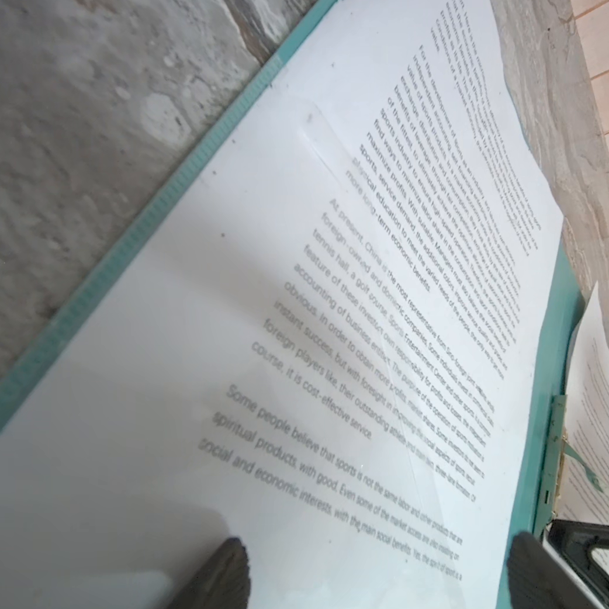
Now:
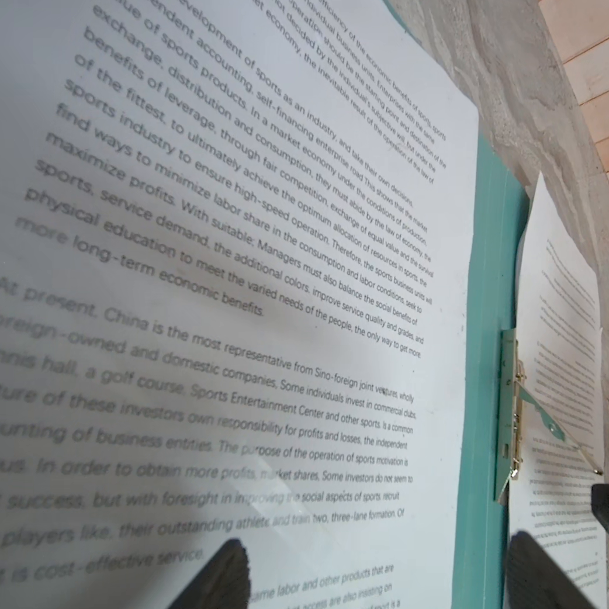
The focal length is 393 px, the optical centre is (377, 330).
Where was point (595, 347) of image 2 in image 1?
out of view
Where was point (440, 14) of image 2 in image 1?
[529, 76]
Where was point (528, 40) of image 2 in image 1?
[582, 109]
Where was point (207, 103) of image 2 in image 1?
[403, 108]
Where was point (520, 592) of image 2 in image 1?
on the gripper
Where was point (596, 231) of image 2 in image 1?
out of view
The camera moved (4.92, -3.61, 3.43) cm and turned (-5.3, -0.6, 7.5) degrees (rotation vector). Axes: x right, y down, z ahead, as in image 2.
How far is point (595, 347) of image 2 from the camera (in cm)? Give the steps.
In image 1: out of view, so can't triangulate
Depth ~ 41.2 cm
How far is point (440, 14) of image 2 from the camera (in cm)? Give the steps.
In image 1: (529, 76)
Lens distortion: small, but non-square pixels can throw off triangulation
Depth ~ 21.9 cm
